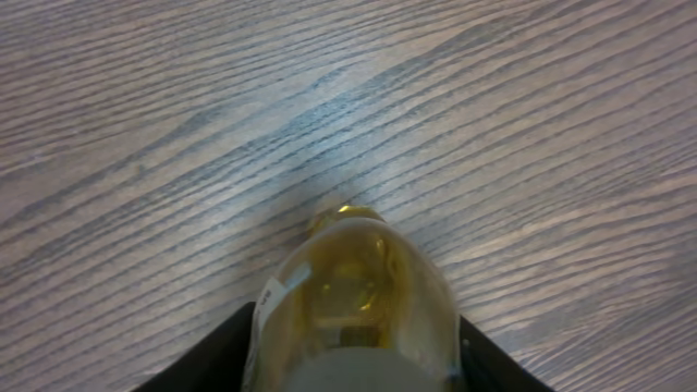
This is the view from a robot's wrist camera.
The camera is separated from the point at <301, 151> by 192 millimetres.
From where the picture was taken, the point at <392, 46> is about 197 millimetres away.
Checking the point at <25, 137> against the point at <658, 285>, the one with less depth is the point at <25, 137>.
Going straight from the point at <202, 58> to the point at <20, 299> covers 154 millimetres.
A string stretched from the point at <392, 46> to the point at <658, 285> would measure 216 millimetres.
